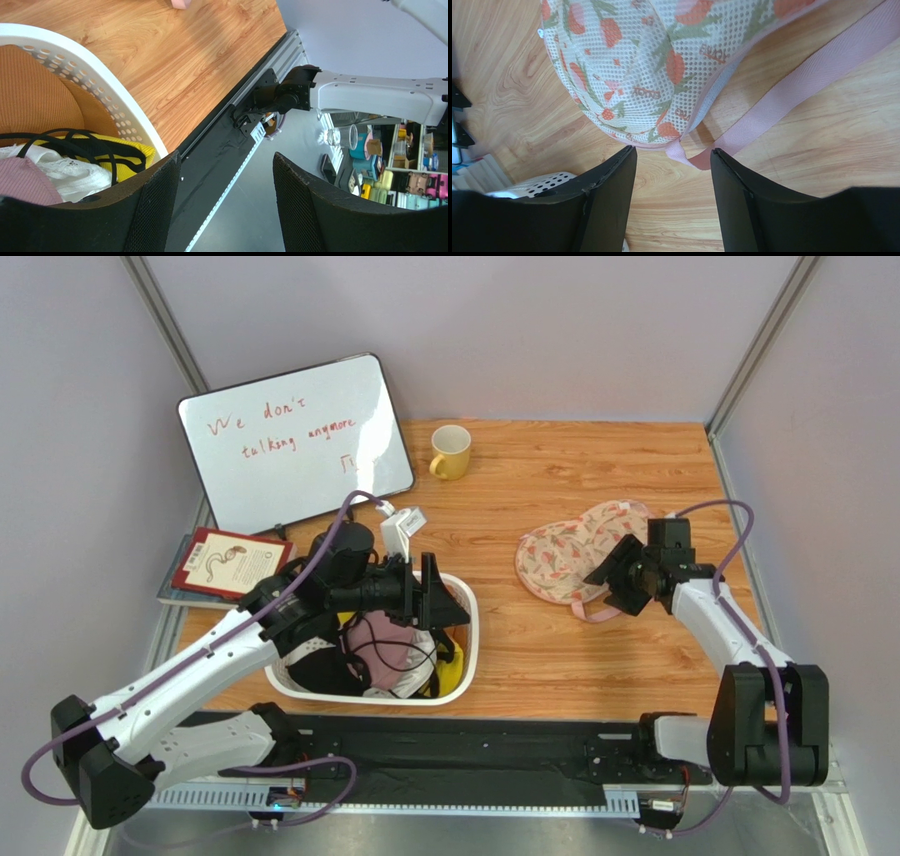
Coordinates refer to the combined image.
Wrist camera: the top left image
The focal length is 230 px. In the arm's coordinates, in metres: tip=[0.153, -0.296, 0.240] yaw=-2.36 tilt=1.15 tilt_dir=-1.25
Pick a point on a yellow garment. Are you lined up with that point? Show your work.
Yellow garment: at (79, 150)
Spot straight below the gripper: (146, 152)
Offset right in the image ≈ -0.057 m
Offset up in the image ≈ 0.003 m
Image right, in the arm's axes = (cos(yaw), sin(yaw)) = (cos(-2.36), sin(-2.36)) = (-0.710, -0.704)
Image up, in the arm's axes = (-sin(yaw), cos(yaw)) = (0.704, -0.710)
Move = offset right · image right + offset up · image up = -0.057 · (-0.710, -0.704) + 0.003 · (0.704, -0.710) = (0.043, 0.038) m
Target = tip + move = (0.153, -0.296) + (0.043, 0.038) = (0.196, -0.258) m
Distance to move = √(0.043² + 0.038²) = 0.057 m
Lined up (within 0.02 m)? 0.057 ≥ 0.02, so no
